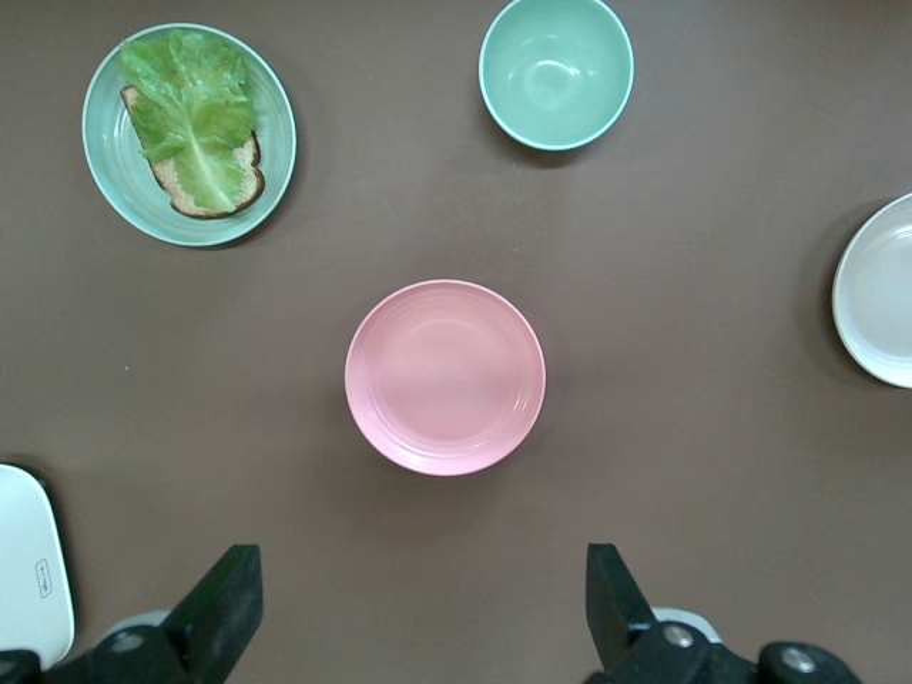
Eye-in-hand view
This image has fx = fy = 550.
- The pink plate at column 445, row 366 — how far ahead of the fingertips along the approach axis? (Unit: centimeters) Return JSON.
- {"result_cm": 40.6}
